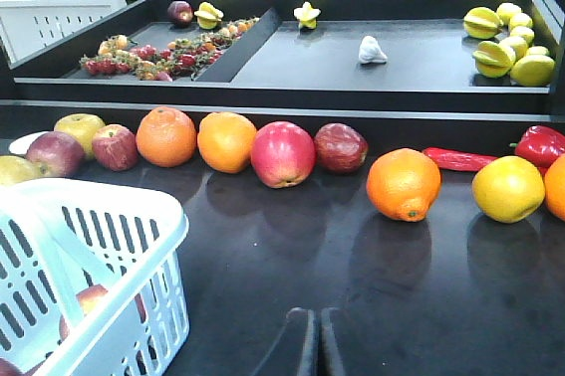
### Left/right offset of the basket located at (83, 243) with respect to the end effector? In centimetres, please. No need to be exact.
Should be 23 cm to the left.

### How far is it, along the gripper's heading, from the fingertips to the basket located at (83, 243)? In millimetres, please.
352 mm.

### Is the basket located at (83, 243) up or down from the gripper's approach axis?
It's down.

